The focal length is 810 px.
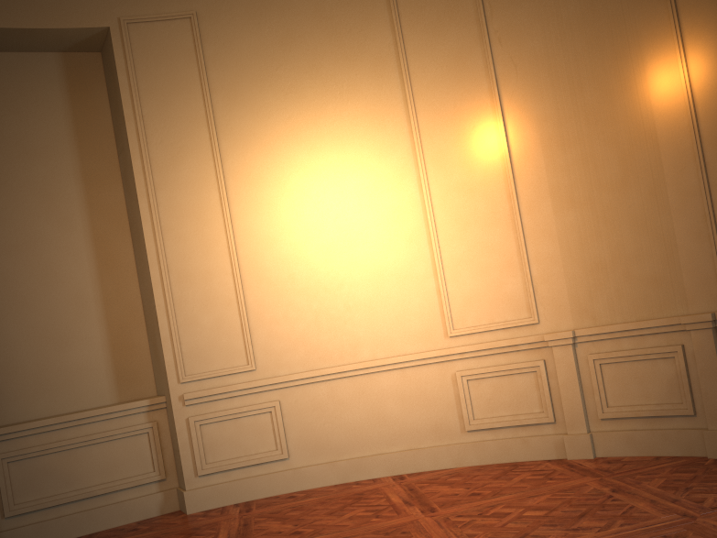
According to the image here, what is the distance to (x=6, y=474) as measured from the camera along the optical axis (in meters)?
5.88

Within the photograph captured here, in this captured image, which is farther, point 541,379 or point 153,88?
point 153,88

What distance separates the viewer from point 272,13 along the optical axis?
21.1ft

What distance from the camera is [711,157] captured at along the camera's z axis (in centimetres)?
471

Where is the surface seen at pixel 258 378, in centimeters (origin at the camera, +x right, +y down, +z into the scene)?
(-76, 84, 628)

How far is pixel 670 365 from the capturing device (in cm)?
507

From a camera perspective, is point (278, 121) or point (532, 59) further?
point (278, 121)

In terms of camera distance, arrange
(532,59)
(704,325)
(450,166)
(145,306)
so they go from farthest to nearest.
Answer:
1. (145,306)
2. (450,166)
3. (532,59)
4. (704,325)

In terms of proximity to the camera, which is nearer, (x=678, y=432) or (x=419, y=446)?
(x=678, y=432)

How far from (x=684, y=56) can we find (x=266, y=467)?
4114 mm

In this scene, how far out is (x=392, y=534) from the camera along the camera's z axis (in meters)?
4.46

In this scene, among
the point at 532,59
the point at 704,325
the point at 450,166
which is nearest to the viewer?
the point at 704,325

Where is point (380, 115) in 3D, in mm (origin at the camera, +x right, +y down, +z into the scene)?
(171, -1170, 6225)

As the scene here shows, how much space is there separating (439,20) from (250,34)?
4.90 ft

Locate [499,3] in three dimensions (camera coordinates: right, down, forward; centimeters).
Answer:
(100, -188, 577)

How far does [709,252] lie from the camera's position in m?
4.79

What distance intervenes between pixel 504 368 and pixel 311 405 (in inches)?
59.7

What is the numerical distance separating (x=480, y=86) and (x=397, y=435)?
8.75 ft

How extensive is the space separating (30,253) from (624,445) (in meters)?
4.62

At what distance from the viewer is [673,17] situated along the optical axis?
482 centimetres

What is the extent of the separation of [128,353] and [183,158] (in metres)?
1.62

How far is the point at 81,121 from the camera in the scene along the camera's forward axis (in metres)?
6.70

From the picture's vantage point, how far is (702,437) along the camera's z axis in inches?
193
